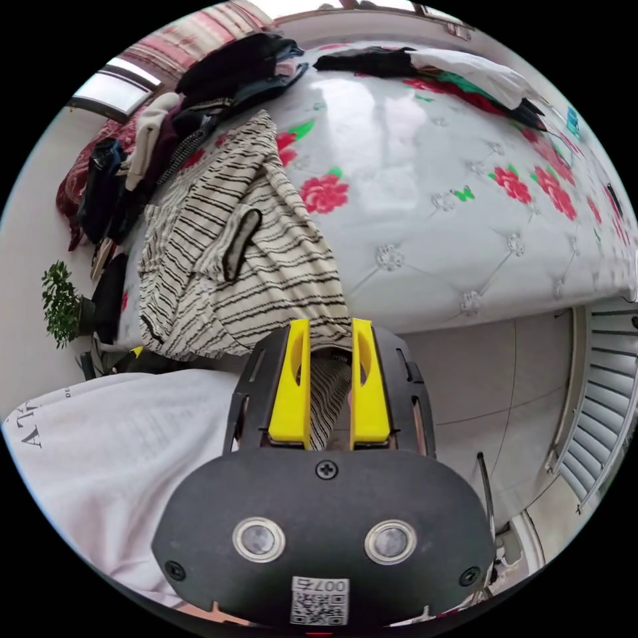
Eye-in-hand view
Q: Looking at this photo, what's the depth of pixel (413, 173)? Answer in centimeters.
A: roughly 18.8 cm
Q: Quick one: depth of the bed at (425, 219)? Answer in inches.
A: roughly 7.3 in
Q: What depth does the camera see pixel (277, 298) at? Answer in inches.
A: roughly 9.2 in
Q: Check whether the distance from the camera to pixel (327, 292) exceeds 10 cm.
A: yes
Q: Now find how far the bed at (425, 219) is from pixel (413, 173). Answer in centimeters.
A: roughly 8.2 cm
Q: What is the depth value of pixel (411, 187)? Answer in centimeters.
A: roughly 18.9 cm
